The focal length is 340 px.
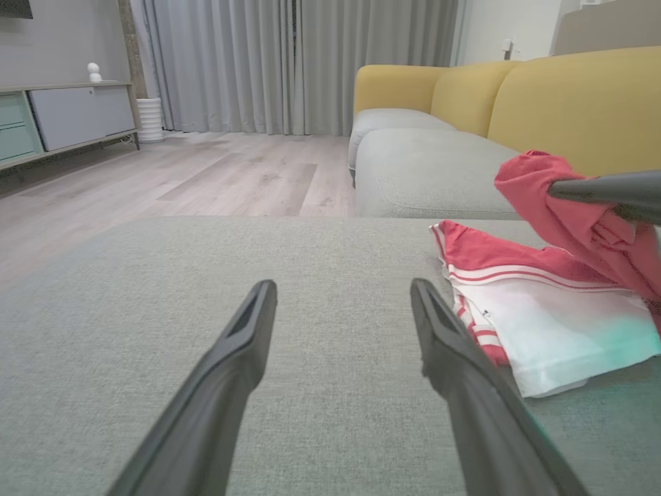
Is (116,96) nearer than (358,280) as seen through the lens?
No

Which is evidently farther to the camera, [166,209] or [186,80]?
[186,80]

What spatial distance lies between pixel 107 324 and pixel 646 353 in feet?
1.288

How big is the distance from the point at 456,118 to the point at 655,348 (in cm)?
201.0

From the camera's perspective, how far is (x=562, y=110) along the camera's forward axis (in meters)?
1.016

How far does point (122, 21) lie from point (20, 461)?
139.35 inches

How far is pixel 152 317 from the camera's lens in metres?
0.270

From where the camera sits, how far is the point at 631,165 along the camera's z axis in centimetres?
72.9

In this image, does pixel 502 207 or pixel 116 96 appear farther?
pixel 116 96

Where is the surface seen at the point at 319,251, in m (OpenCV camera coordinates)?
(-0.011, 0.004, 0.365)

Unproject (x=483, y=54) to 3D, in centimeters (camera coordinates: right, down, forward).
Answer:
(112.1, -141.7, 245.4)

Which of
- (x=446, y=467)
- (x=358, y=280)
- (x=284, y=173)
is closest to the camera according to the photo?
(x=446, y=467)

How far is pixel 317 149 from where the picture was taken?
9.602 ft

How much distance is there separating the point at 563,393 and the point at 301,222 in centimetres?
34.3

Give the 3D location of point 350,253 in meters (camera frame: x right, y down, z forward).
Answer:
(0.022, 0.006, 0.361)

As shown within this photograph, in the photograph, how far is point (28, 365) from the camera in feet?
0.750

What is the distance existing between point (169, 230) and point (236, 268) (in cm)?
15.9

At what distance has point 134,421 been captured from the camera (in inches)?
7.52

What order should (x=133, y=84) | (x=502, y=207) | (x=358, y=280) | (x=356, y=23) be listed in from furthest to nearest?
(x=356, y=23)
(x=133, y=84)
(x=502, y=207)
(x=358, y=280)

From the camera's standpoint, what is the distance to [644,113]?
2.329 feet

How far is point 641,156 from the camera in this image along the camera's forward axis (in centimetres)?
70.6

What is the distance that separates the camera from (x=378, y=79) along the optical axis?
264.5 cm

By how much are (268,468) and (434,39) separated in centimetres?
386.6
